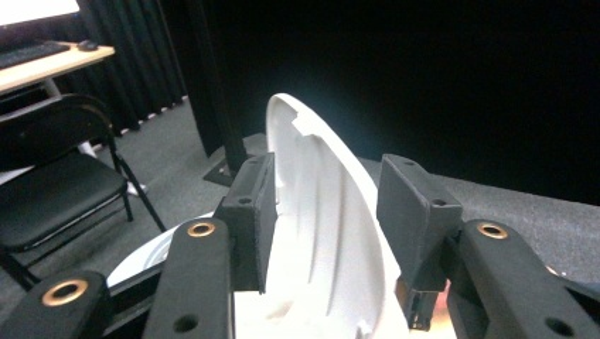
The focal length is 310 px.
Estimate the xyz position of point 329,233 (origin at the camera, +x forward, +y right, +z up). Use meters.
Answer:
(0.198, 0.020, -0.042)

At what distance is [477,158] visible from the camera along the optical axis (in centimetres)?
124.4

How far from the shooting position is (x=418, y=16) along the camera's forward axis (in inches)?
40.88

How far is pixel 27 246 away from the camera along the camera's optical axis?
850mm

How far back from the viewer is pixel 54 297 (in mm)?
54

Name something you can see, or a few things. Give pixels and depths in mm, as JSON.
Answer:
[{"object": "chair", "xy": [57, 191], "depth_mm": 998}, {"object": "lid", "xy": [319, 212], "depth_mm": 211}, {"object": "desk", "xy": [44, 60], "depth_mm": 1201}]

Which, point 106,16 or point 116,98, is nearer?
point 106,16

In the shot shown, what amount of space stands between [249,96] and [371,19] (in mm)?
673

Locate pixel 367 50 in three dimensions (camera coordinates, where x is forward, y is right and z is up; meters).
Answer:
(1.168, 0.262, 0.456)

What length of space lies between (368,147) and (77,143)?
43.32 inches

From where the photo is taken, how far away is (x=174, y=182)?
1.66m

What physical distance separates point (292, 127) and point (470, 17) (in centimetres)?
105.5

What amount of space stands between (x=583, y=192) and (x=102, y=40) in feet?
8.19

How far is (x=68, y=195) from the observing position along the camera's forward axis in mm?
977

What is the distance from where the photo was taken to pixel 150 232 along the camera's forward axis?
138.1 centimetres

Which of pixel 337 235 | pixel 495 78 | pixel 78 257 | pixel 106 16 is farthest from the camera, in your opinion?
pixel 106 16

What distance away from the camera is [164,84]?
88.66 inches

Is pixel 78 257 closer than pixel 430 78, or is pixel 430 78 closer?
pixel 430 78
